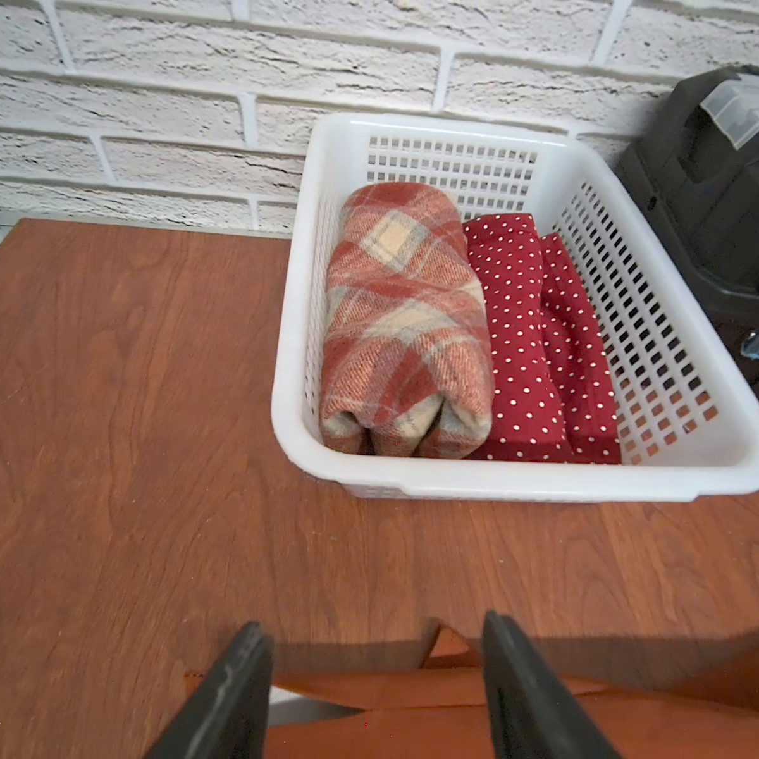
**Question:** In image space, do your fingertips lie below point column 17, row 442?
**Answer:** yep

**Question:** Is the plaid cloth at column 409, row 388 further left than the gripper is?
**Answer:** nope

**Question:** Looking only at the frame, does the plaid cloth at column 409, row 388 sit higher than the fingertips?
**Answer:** yep

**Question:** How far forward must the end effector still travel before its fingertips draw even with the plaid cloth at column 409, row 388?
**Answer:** 5.8 inches

